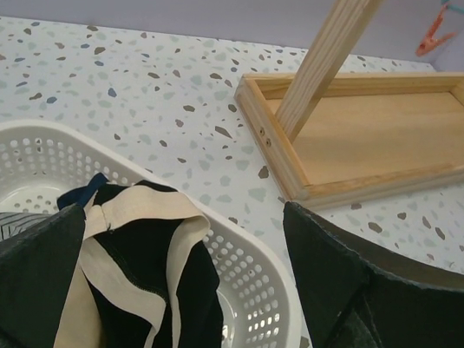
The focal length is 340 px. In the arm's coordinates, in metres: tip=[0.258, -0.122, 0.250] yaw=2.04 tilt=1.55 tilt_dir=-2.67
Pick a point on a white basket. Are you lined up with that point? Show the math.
White basket: pixel (16, 165)
Spot straight below the gripper: (153, 295)
Gap right in the image ≈ -0.156 m
Gap up in the image ≈ 0.153 m
Image right, in the arm's axes = (cos(yaw), sin(yaw)) = (cos(2.04), sin(2.04)) = (-0.452, 0.892)
Image up, in the arm's axes = (-sin(yaw), cos(yaw)) = (-0.892, -0.452)
Move = gap right × image right + gap up × image up = -0.156 × (-0.452, 0.892) + 0.153 × (-0.892, -0.452) = (-0.066, -0.208) m
Goal = tip + move = (0.258, -0.122) + (-0.066, -0.208) = (0.192, -0.330) m
Length of the move = √((-0.066)² + (-0.208)²) = 0.218 m
Lined up (within 0.02 m)? 0.218 ≥ 0.02, so no
